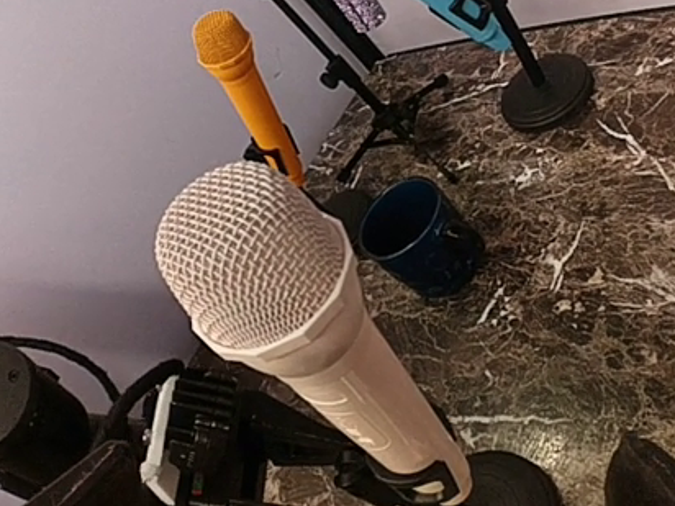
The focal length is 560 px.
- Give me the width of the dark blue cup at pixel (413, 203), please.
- About 7.9 centimetres.
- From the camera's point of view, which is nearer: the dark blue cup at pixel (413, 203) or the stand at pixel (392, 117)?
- The dark blue cup.
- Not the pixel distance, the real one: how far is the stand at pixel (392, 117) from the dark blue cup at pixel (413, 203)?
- About 16.9 centimetres.
